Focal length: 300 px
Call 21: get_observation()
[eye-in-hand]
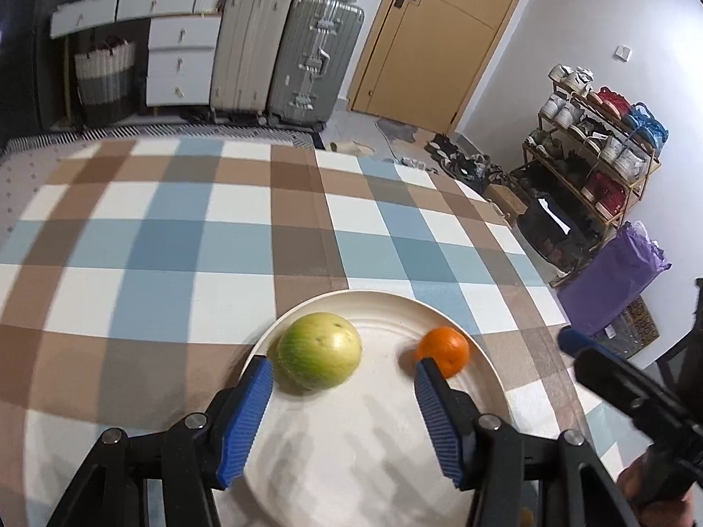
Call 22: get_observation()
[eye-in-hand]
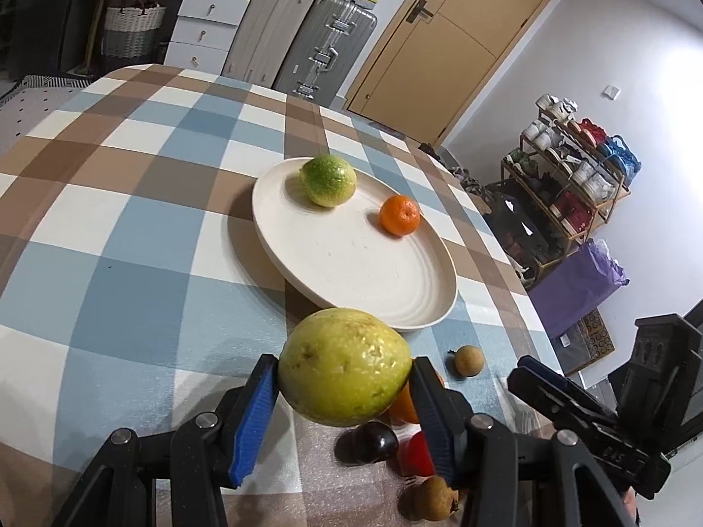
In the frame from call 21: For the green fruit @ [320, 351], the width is 4.8 centimetres.
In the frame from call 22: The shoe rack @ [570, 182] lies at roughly 112.5 centimetres from the camera.
